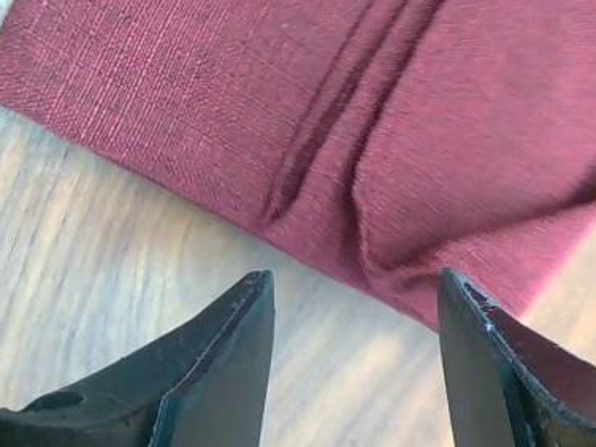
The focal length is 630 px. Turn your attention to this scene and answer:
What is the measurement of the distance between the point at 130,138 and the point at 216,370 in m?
0.098

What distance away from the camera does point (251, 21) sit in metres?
0.171

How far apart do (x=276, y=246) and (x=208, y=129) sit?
3.8 centimetres

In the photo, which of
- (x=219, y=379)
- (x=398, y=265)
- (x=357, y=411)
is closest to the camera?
(x=219, y=379)

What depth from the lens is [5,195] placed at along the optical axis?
172 millimetres

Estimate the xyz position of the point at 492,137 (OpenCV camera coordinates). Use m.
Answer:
(0.059, -0.026, 0.186)

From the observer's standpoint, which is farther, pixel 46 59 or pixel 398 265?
pixel 398 265

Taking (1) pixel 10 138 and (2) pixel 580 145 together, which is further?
(2) pixel 580 145

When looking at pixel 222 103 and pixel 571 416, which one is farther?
pixel 222 103

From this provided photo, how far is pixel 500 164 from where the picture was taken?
0.188 meters

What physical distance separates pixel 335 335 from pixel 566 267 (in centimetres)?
9.1

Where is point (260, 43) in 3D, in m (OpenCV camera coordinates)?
(-0.010, -0.050, 0.173)

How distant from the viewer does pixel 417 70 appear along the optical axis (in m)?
0.177

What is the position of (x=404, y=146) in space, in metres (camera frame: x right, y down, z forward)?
(0.031, -0.022, 0.179)

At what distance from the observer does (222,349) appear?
99 millimetres

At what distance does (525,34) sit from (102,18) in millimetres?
119

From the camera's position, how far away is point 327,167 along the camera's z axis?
177 millimetres

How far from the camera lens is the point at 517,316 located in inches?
7.85

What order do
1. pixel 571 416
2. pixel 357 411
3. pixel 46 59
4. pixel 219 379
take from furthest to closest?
pixel 357 411, pixel 46 59, pixel 219 379, pixel 571 416

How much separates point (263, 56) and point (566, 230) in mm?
110

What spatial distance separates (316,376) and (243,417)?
103mm

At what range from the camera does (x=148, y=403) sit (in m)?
0.075

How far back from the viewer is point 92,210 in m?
0.179
